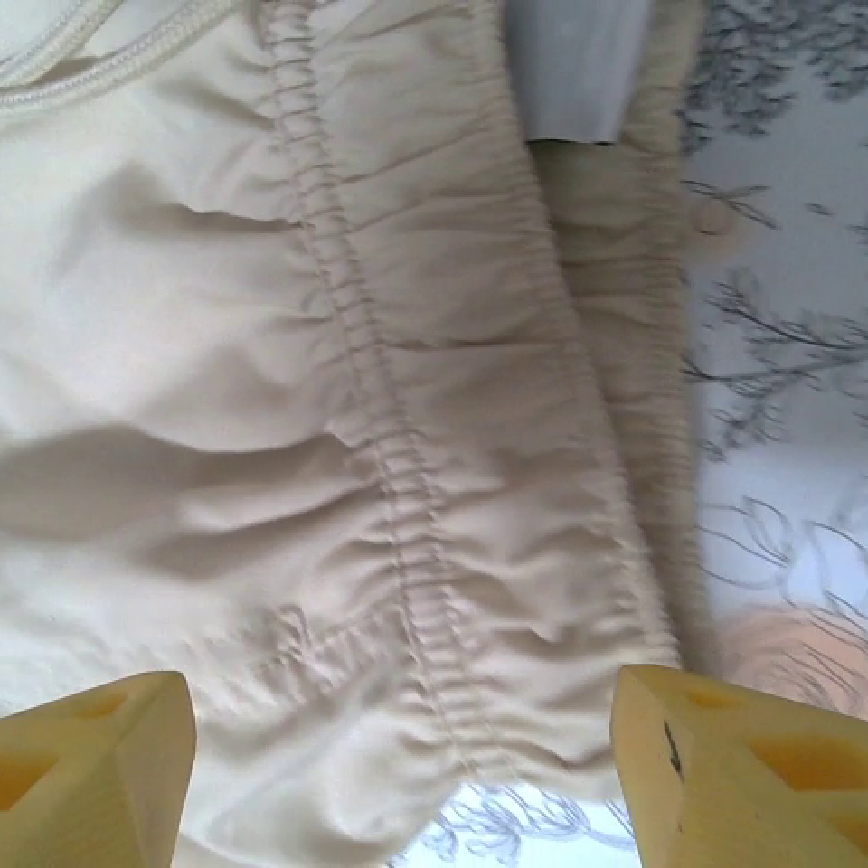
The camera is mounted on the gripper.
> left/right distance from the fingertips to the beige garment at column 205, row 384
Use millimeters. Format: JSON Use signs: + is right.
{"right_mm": -43}
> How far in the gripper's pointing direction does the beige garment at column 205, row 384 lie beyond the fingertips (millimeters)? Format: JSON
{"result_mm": 79}
